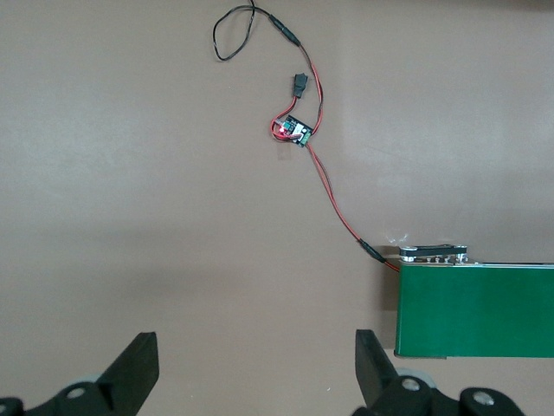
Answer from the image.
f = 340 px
[request] The spot at (240, 117): less than 30 in from camera? Reply YES or NO.
[reply] YES
[request] How far back from the lens is the spot at (370, 367)?
[reply] about 4.8 in
[request] Compute the depth of the spot at (86, 158) in camera coordinates.
[reply] about 22.2 in
